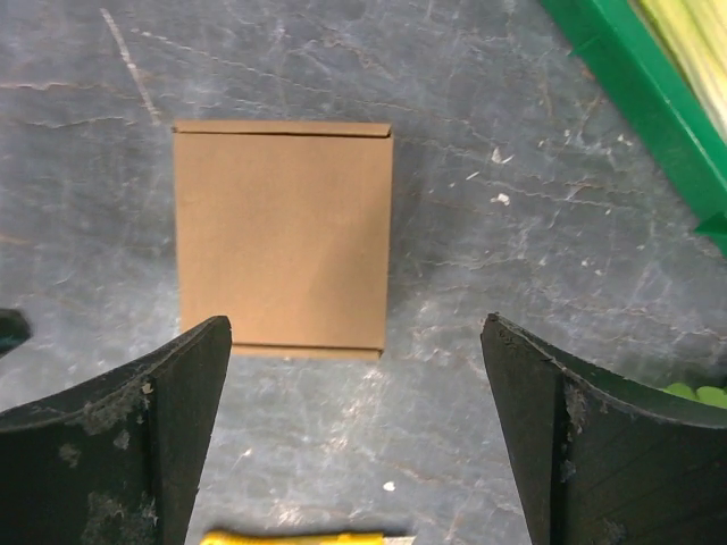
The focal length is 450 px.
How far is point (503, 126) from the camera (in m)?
0.256
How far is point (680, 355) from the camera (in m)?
0.278
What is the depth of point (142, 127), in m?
0.263
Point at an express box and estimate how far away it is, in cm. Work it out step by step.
Location: (284, 233)
Opposite edges: (277, 356), (283, 121)
Size in pixels = √((283 − 277)² + (356 − 121)²) = 235 px
True size ≈ 11.3 cm
Depth = focal length × true size ÷ size in pixels = 450 × 11.3 ÷ 235 = 21.6 cm
